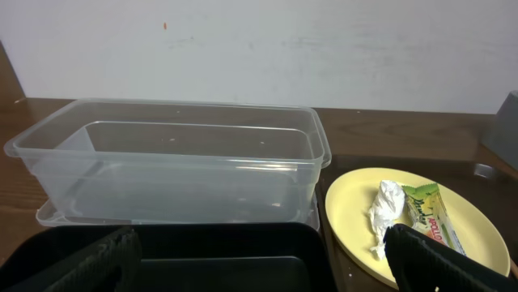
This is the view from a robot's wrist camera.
### Which image half, left or right, should the arm drop a lid in so it is on the other side from the part of the dark brown tray at (488, 187)?
left

### If you were aiming the camera, would you swing it left or right to put the dark brown tray at (488, 187) dead centre?
right

